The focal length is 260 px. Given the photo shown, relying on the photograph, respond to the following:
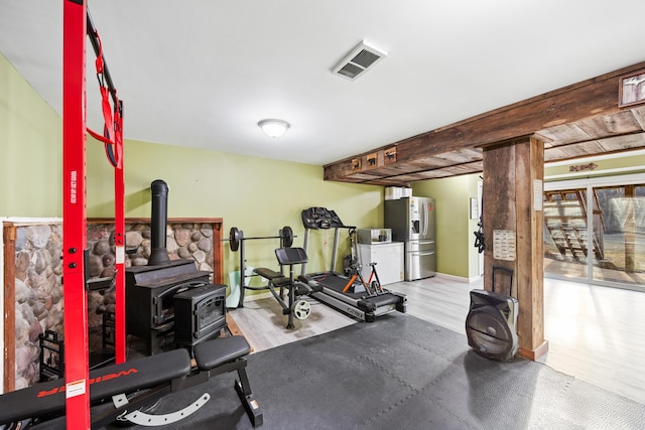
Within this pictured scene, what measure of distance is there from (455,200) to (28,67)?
6649mm

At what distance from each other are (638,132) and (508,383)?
258 cm

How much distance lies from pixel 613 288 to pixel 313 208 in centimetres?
615

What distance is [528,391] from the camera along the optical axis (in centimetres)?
214

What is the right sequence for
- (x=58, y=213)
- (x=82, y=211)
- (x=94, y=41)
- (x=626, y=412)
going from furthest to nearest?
(x=58, y=213), (x=626, y=412), (x=94, y=41), (x=82, y=211)

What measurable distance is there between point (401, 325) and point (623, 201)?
18.0 feet

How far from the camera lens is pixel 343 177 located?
5.11 m

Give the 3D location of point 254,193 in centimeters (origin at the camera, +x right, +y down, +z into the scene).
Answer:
(-123, -38, 463)

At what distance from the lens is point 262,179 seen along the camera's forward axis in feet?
15.5

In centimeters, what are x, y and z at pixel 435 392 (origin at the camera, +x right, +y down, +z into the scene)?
(95, 148, 214)

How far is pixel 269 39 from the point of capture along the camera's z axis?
1.64 metres

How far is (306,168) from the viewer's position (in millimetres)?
5234

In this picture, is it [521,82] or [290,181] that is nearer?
[521,82]

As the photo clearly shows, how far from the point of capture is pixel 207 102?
2520 mm

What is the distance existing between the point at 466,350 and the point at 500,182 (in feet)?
6.13

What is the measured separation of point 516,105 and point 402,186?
401 cm

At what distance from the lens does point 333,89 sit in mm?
2260

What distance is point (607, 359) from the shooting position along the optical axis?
2.61 m

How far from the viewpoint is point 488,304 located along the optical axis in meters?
2.61

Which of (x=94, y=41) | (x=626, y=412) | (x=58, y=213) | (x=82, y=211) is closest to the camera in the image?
(x=82, y=211)

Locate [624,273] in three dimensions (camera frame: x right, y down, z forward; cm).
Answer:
(611, 118, 519)

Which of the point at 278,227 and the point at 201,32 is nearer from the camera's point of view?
the point at 201,32

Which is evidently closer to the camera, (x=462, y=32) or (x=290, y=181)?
(x=462, y=32)
